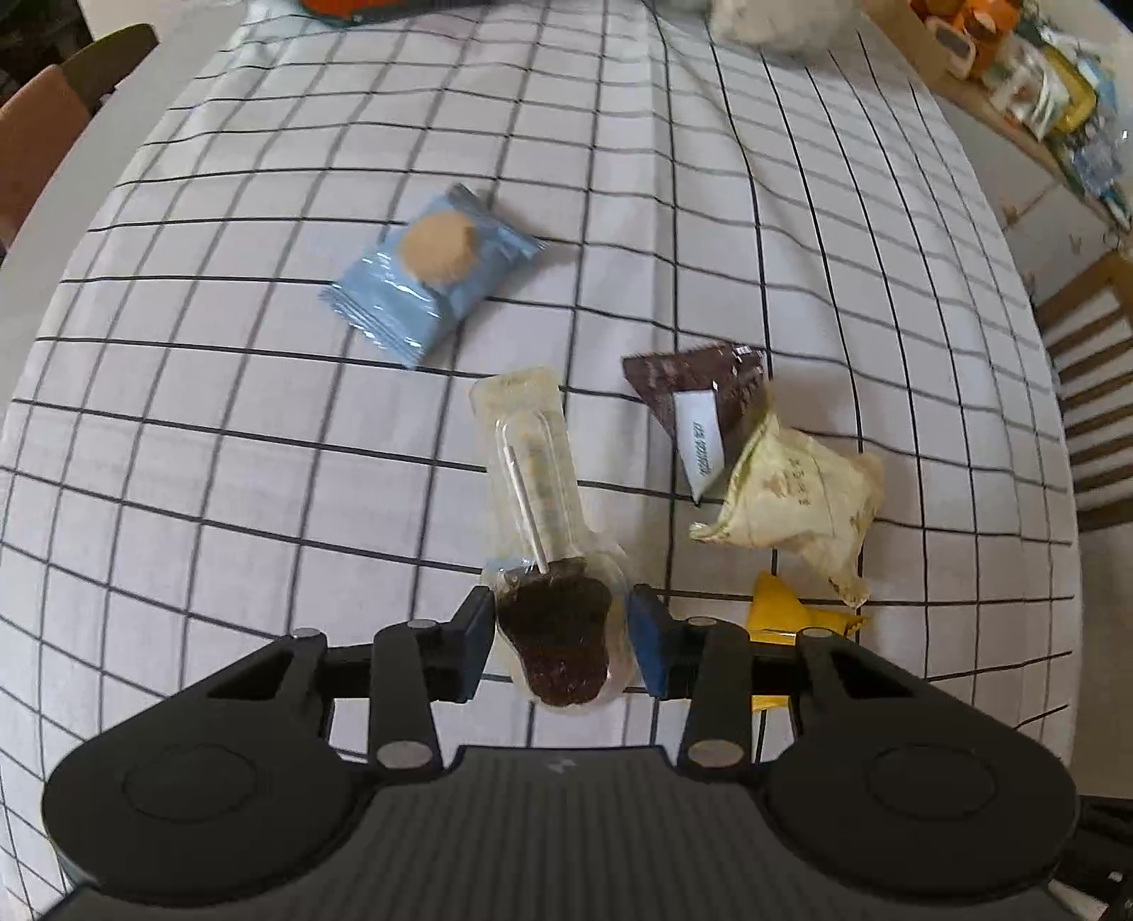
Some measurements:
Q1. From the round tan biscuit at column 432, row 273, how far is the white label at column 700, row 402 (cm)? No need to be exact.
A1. 12 centimetres

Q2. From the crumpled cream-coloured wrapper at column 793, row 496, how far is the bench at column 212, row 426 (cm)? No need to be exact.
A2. 23 centimetres

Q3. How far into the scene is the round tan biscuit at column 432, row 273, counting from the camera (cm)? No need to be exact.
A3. 20 centimetres

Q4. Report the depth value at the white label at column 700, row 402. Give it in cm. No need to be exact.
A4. 18 centimetres

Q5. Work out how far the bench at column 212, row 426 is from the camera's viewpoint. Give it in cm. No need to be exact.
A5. 19 centimetres

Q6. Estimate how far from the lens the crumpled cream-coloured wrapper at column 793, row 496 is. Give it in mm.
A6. 172 millimetres

